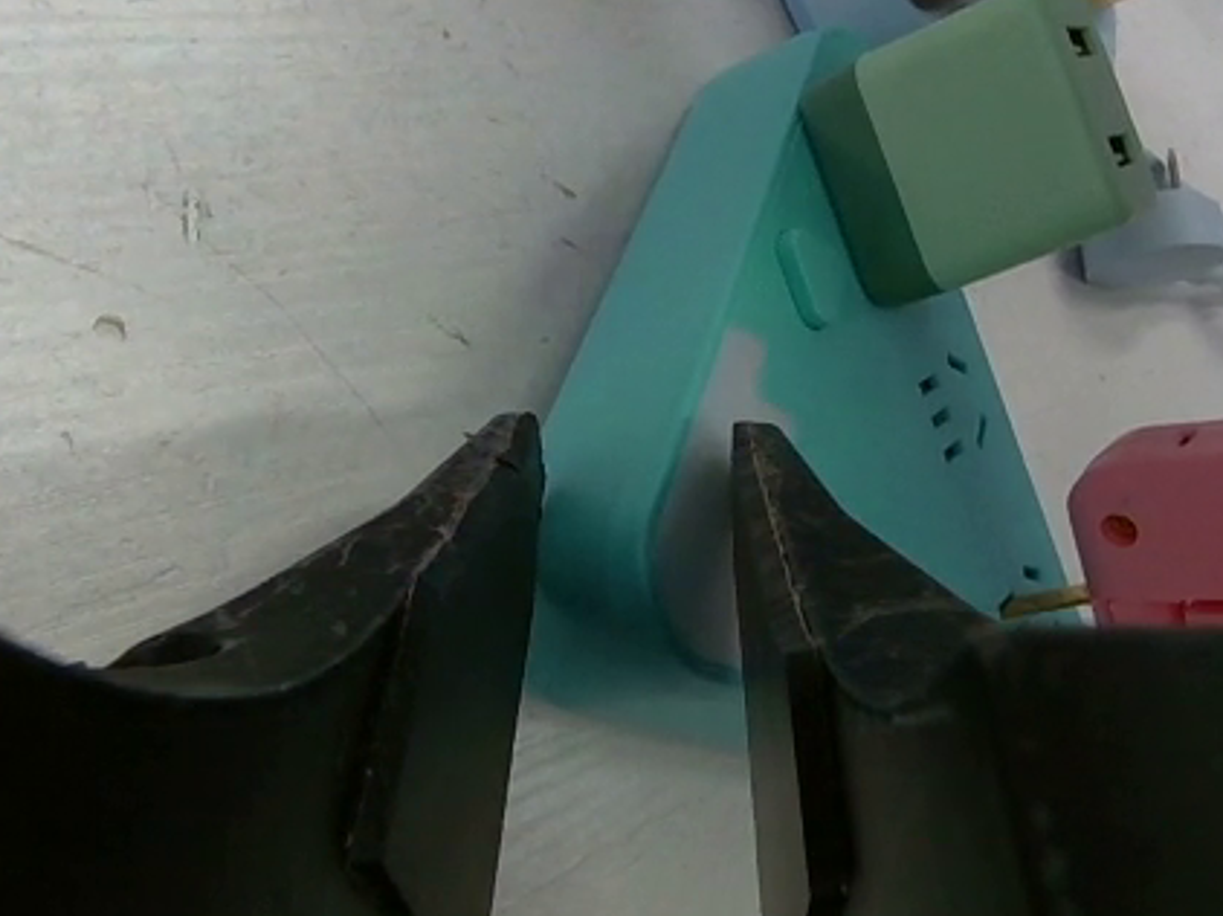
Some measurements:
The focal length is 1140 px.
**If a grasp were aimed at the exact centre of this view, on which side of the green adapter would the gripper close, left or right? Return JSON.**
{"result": "left"}

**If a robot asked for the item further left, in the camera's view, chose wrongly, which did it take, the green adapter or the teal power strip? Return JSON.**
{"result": "the green adapter"}

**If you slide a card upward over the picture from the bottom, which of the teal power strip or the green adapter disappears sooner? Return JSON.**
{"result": "the teal power strip"}

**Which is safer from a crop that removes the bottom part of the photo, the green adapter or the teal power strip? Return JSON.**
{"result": "the green adapter"}

